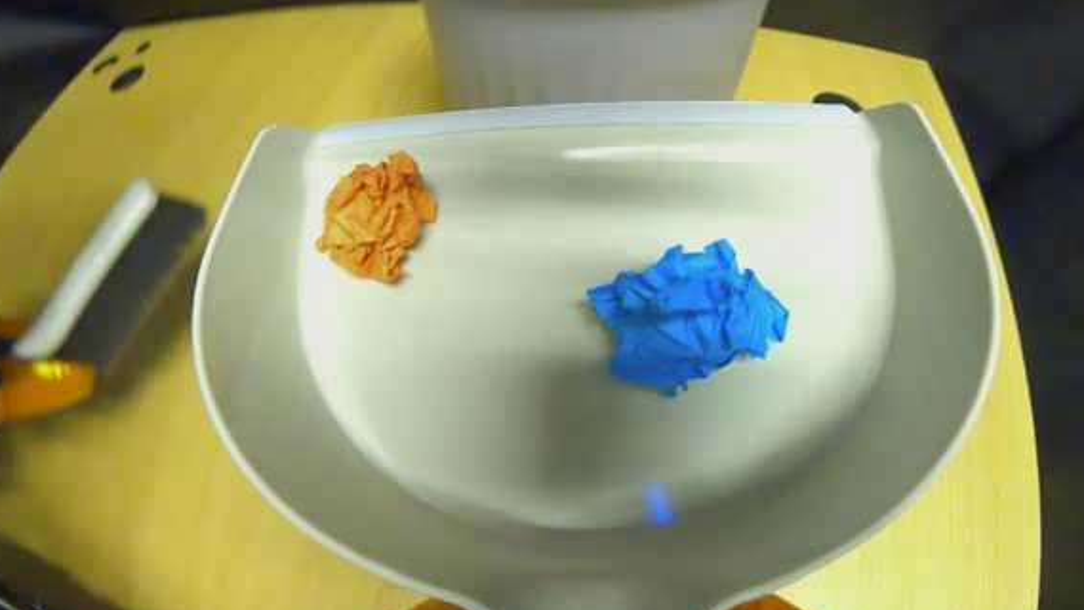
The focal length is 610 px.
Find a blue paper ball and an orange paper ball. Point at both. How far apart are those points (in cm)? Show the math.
Blue paper ball: pixel (688, 313), depth ≈ 17.3 cm
Orange paper ball: pixel (378, 214), depth ≈ 18.6 cm
Difference across the image ≈ 10.4 cm
Depth difference = 18.6 - 17.3 = 1.3 cm
Distance = sqrt(difference across the image^2 + depth difference^2) = sqrt(10.4^2 + 1.3^2) = 10.5 cm
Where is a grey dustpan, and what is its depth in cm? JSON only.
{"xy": [521, 418], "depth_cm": 17.1}
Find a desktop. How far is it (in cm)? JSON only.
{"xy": [140, 513], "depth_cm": 31.6}
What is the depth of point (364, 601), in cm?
30.8
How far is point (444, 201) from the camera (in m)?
0.192
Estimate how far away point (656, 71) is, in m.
0.257
